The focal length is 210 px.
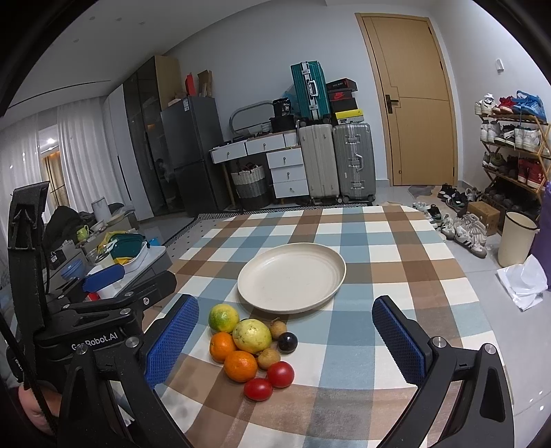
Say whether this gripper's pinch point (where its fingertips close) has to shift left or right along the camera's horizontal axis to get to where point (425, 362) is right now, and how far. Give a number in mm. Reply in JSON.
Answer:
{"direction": "right", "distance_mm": 53}

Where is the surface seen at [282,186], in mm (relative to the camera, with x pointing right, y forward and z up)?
(-31, 2296, 579)

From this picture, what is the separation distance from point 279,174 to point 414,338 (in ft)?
7.507

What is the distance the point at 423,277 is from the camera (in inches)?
13.47

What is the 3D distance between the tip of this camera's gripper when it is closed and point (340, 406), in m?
0.180

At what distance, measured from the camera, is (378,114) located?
215.7 cm

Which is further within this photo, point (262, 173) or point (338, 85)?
point (262, 173)

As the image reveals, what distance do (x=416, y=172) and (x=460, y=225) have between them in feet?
5.250

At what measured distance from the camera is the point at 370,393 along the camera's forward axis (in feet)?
0.622

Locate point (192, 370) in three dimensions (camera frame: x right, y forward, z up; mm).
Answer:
(-141, 252, -199)

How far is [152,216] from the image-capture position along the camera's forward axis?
343.0cm

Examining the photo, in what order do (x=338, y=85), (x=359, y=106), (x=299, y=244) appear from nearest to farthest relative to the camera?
(x=299, y=244), (x=338, y=85), (x=359, y=106)

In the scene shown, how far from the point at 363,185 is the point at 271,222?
1.617 meters

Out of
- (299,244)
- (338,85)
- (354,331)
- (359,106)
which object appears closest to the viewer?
(354,331)

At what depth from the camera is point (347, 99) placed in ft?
5.834

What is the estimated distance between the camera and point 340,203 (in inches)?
83.73

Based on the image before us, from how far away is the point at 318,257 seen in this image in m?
0.461

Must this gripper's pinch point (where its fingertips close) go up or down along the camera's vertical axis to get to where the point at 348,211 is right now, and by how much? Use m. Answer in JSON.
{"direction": "up", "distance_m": 0.126}

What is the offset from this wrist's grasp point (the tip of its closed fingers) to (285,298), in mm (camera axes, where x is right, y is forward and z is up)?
(-1, 241, -72)

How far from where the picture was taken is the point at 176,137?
93.45 inches

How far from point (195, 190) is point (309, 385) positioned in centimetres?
289.7

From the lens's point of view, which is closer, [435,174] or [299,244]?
[299,244]

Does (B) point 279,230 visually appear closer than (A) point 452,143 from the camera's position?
Yes

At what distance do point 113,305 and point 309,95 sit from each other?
7.292 ft

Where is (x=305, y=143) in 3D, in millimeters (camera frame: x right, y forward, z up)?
(196, 1967, 956)

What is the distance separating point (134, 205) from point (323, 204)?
3.515 meters

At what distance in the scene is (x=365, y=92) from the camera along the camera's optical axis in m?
2.043
